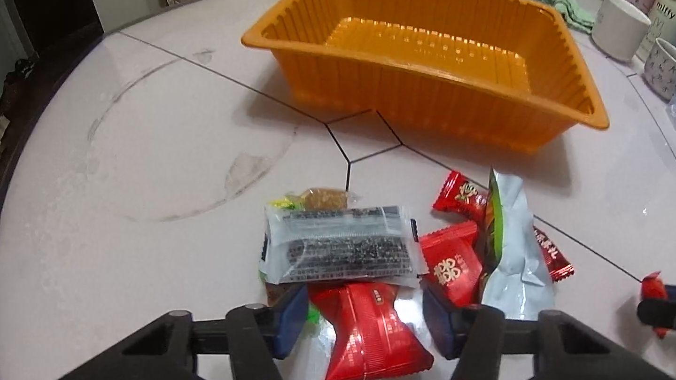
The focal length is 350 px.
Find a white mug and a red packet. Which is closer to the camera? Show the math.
White mug: pixel (622, 26), depth ~ 35.4 cm
Red packet: pixel (450, 255), depth ~ 19.1 cm
Compare the depths: 19.1 < 35.4
Closer: red packet
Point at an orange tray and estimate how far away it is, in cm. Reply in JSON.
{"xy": [455, 58], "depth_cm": 33.7}
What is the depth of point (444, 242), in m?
0.205
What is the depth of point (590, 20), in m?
0.428
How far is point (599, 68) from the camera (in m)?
0.378
